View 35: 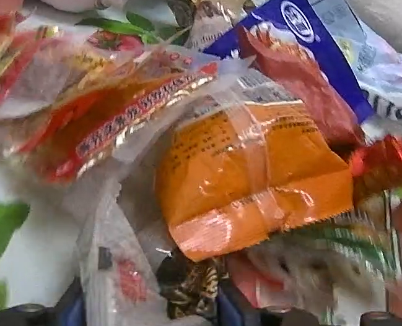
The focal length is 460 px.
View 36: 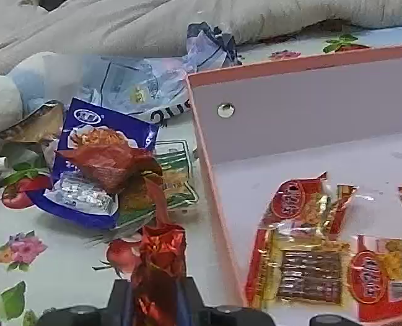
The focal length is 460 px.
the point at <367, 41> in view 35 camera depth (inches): 18.2
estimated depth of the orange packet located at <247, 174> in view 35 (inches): 6.6
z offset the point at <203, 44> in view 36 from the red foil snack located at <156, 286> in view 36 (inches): 20.2
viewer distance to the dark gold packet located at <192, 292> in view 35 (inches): 5.4
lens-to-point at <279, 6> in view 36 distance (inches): 31.1
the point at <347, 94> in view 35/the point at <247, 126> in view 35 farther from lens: point at <347, 94> in view 35
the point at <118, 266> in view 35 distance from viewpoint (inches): 5.1
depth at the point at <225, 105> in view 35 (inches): 6.9
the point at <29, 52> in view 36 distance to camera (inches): 28.7
